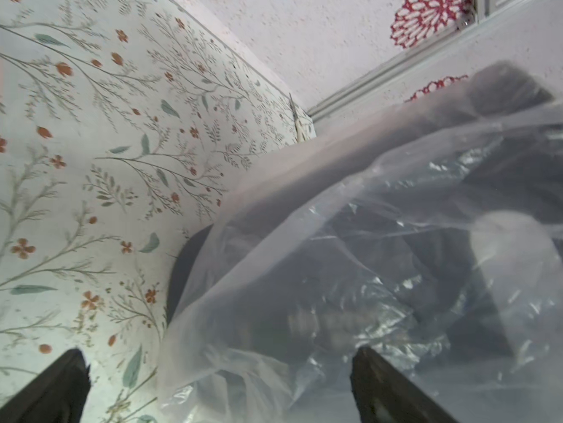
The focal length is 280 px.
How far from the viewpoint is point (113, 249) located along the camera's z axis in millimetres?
232

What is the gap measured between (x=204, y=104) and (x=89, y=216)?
0.250m

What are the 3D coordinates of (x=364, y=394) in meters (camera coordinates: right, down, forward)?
(0.023, 0.051, 0.093)

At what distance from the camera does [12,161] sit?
0.182 meters

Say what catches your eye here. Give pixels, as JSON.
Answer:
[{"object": "grey bin", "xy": [411, 258]}]

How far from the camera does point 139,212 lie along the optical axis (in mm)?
266

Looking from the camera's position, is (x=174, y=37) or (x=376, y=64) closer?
(x=174, y=37)

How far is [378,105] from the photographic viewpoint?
854mm

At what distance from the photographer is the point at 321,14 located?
59.8 cm

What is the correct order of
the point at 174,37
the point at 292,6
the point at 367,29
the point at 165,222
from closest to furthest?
the point at 165,222 → the point at 174,37 → the point at 292,6 → the point at 367,29

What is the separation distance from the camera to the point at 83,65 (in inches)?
10.03

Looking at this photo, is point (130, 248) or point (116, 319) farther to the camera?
point (130, 248)

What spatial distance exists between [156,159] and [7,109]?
0.138m

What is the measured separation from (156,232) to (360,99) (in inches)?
29.00

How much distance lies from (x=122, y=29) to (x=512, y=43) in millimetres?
847

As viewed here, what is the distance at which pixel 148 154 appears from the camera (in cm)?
29.5

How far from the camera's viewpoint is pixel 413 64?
2.542ft

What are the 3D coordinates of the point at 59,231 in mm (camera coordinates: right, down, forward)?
(-178, 15, 199)
